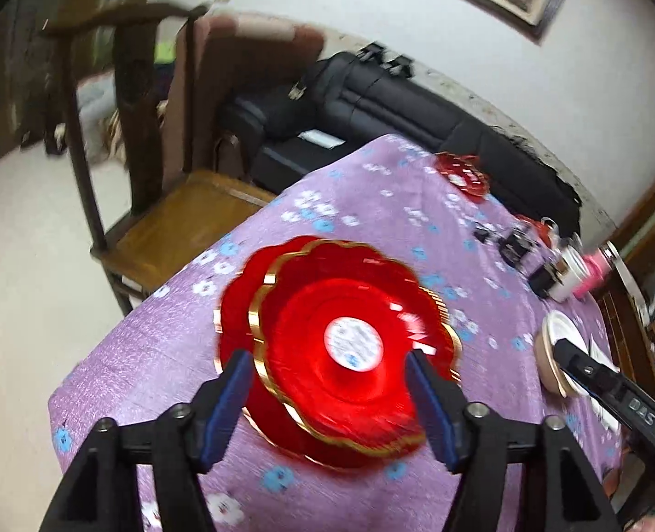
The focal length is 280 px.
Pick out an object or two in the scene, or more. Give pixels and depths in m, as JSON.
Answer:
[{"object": "black sofa", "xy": [399, 120], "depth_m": 1.340}, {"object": "white sticker", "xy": [353, 346], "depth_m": 0.206}, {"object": "wooden chair", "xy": [155, 217], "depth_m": 0.609}]

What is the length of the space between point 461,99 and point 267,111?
44.44 inches

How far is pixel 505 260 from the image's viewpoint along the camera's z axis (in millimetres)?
490

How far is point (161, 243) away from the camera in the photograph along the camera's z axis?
1.875 ft

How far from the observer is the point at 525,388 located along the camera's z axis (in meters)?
0.298

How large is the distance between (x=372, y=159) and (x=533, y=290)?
0.426 metres

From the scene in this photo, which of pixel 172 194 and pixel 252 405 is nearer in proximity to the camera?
pixel 252 405

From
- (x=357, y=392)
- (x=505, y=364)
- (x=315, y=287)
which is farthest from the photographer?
(x=505, y=364)

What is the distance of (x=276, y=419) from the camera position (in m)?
0.151

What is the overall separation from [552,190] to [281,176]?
1.507m

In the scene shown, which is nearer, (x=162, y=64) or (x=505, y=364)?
(x=505, y=364)

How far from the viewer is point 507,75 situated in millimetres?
1115

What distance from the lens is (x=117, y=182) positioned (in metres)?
1.287

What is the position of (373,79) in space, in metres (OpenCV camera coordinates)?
(0.247, -1.020, 1.288)

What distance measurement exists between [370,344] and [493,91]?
176.6 cm

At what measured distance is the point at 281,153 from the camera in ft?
3.753

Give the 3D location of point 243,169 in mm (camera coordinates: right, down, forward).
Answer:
(-402, -464, 1262)

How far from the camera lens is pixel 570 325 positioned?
0.349 meters
